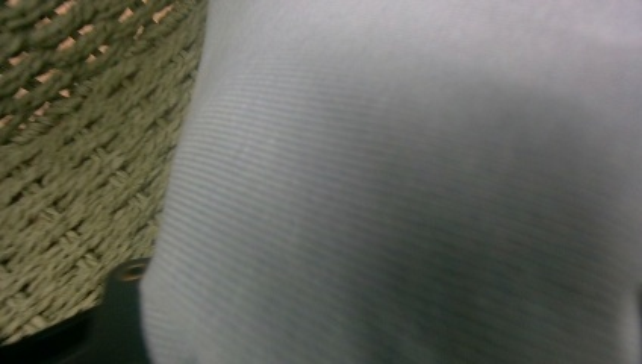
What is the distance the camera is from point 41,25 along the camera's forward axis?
0.099 meters

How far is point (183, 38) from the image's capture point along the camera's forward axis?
4.99 inches

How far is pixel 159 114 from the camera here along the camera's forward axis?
12.0cm

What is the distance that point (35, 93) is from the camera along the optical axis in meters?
0.112

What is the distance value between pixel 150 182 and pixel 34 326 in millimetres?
57

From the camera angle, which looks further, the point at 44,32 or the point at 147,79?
the point at 147,79

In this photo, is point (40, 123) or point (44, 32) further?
point (40, 123)

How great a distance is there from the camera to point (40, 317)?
10.6 cm

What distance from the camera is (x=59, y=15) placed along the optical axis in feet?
0.330

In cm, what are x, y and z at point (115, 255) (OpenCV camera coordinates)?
(-6.8, 2.5, 10.9)

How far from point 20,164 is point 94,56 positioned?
0.047m

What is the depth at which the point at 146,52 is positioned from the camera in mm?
127

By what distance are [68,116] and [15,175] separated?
2.8 cm

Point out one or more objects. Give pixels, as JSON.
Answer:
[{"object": "cloth", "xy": [417, 188]}]

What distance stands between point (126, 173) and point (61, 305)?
47 mm

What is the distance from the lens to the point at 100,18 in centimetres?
11.0

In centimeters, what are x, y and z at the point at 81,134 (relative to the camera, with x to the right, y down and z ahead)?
(-8.7, -1.7, 11.9)
